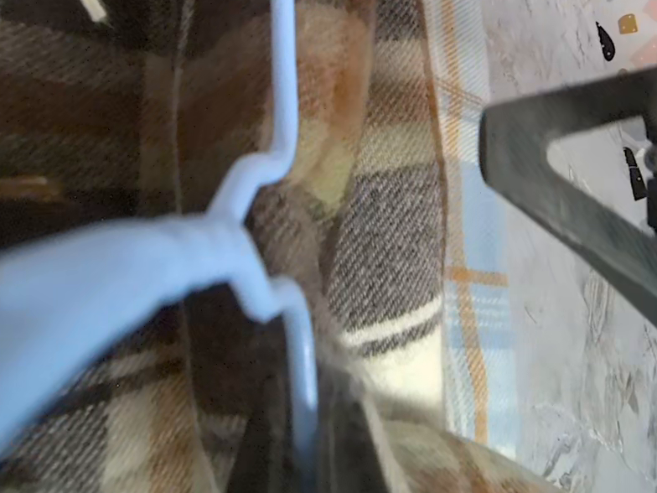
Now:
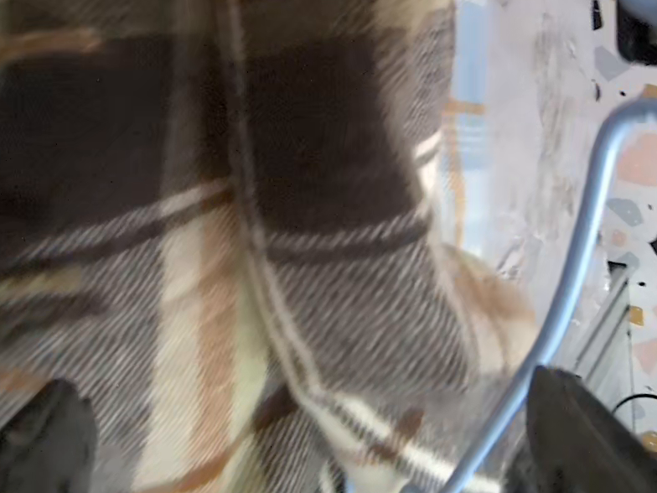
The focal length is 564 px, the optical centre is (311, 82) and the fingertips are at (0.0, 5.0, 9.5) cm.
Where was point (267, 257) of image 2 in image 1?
[202, 443]
